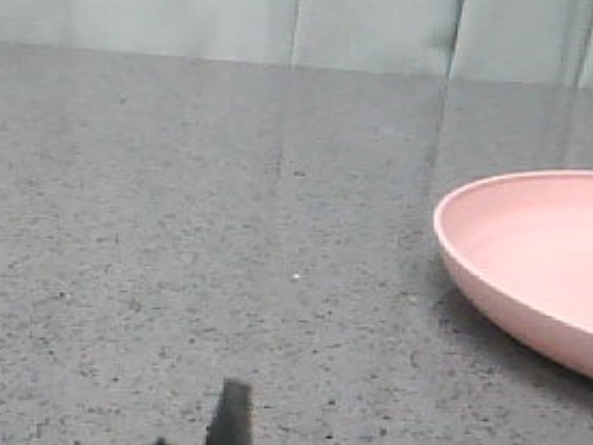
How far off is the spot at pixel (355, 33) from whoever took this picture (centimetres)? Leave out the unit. 77.5
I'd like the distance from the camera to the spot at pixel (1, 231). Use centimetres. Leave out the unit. 42.1
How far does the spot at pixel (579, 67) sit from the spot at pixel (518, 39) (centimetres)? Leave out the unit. 5.2
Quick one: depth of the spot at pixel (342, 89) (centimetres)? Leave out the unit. 72.3
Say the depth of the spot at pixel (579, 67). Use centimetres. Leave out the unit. 80.3
